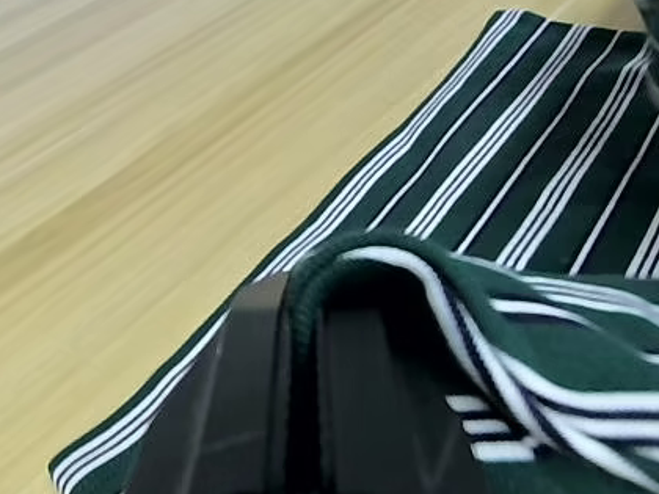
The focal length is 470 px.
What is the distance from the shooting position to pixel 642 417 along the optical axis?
3.30 inches

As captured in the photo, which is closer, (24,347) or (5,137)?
(24,347)

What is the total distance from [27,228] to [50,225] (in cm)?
1.4

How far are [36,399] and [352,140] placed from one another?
0.617 ft

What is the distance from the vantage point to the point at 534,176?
8.44 inches

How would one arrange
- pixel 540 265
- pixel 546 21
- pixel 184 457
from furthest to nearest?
1. pixel 546 21
2. pixel 540 265
3. pixel 184 457

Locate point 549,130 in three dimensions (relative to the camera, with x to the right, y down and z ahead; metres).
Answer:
(0.103, -0.055, 0.232)

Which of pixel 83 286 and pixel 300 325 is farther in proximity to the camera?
pixel 83 286

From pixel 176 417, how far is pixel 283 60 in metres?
0.307

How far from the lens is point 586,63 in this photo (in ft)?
0.855

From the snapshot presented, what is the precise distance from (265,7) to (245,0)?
33 mm

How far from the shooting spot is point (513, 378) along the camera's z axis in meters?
0.078

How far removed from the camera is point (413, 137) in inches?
9.67

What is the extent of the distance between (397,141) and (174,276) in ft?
0.424

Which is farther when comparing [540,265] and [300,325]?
[540,265]

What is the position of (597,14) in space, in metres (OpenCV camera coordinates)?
(0.157, -0.137, 0.292)

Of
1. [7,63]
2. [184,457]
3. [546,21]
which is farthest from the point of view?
[7,63]

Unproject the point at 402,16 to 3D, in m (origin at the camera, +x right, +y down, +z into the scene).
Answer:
(0.051, -0.163, 0.338)

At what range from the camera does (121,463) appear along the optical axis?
0.155 metres

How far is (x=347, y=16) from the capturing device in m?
0.353

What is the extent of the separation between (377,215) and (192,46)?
252mm

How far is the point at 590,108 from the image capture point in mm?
237

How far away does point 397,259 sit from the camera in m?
0.078
